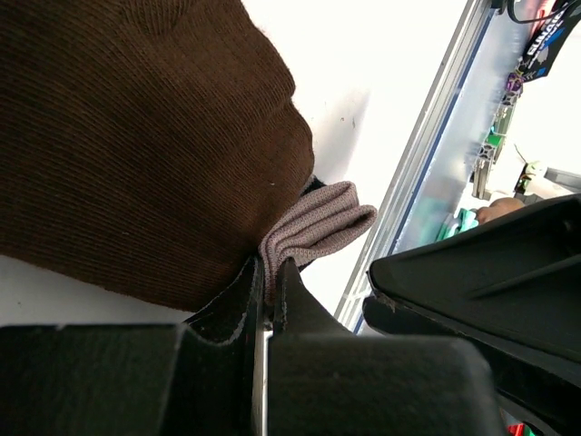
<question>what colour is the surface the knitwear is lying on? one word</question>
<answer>White</answer>
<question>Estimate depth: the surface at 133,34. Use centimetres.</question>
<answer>7.3</answer>
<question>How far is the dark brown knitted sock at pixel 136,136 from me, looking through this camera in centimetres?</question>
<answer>8.2</answer>
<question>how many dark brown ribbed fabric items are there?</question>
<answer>There is one dark brown ribbed fabric item.</answer>
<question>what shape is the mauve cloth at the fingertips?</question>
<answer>folded flap with a rounded end</answer>
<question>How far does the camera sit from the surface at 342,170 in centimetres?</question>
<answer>19.8</answer>
